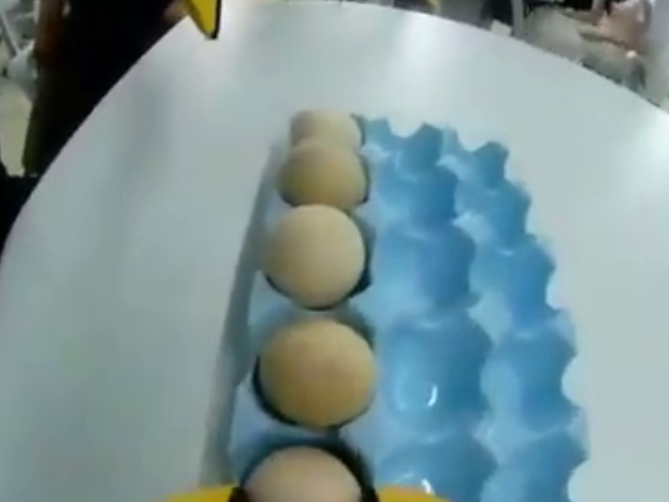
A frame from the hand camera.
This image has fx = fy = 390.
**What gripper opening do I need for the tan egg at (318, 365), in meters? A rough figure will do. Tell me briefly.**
Just about 0.04 meters.

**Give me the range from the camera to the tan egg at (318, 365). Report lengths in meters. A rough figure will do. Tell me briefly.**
That's 0.12 meters.

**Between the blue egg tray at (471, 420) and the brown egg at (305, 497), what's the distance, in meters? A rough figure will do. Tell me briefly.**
About 0.07 meters apart.

